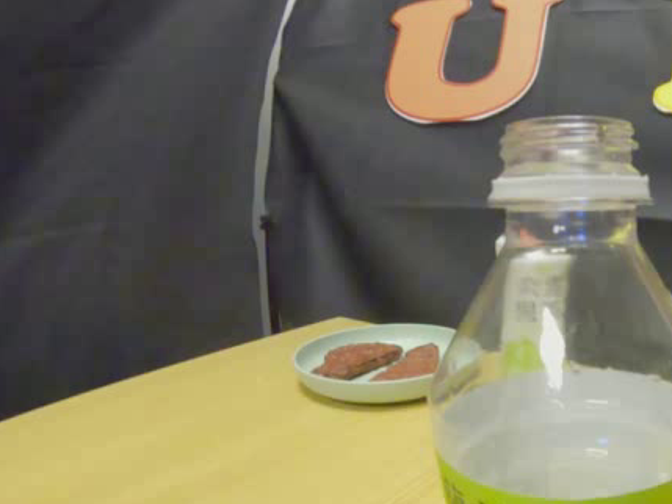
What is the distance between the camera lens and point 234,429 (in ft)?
1.434

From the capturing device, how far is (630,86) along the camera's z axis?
51.0 centimetres

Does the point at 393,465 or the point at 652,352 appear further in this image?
the point at 393,465

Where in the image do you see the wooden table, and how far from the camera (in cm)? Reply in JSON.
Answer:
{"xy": [193, 493], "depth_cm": 33.1}

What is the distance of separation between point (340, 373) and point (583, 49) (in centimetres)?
53.4

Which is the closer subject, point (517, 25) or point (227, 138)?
point (517, 25)

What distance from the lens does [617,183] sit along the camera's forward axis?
3.50 inches

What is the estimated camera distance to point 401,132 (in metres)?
0.765

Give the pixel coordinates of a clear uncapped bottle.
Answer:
[570, 460]

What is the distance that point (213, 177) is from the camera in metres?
0.979

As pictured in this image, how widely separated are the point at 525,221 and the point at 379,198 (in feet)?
2.294

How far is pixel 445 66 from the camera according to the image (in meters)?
0.716

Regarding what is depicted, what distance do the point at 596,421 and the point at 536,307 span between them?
28 millimetres

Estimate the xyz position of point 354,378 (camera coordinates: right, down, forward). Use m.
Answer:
(0.016, 0.146, 0.511)

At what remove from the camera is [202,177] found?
97.0 cm

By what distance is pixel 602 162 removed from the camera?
0.300 feet

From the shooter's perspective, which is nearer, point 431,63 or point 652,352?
point 652,352

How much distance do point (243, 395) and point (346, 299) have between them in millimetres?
375

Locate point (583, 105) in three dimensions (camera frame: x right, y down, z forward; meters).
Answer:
(0.282, -0.221, 0.555)
